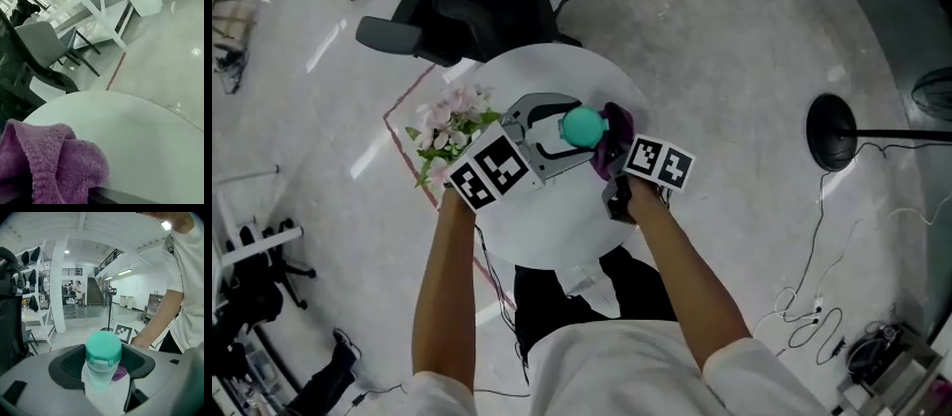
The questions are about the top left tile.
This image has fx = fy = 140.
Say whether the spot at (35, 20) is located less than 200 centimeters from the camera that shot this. yes
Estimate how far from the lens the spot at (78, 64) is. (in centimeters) It's 169.8 centimeters away.
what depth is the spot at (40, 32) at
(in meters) Maybe 0.857 meters.
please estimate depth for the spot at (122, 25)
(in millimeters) Maybe 1343 millimeters.
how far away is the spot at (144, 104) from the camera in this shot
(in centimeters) Estimated at 12.8 centimeters.
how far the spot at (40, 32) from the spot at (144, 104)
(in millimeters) approx 980 millimeters
